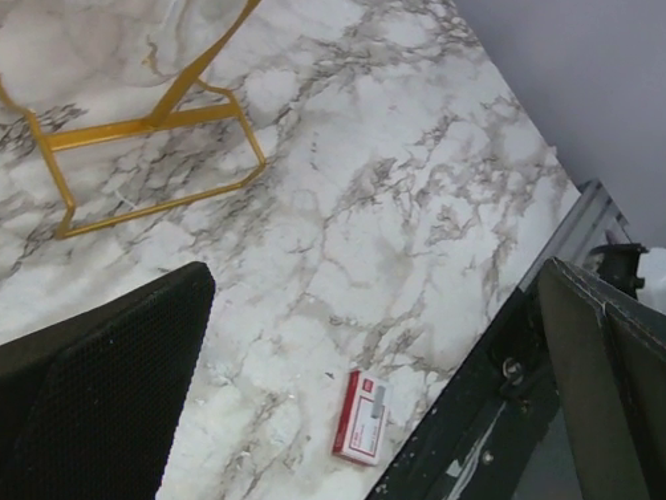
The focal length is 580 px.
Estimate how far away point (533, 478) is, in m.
0.586
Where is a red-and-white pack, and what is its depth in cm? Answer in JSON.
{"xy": [360, 438], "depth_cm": 46.3}
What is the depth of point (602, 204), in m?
0.888
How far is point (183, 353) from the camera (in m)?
0.129
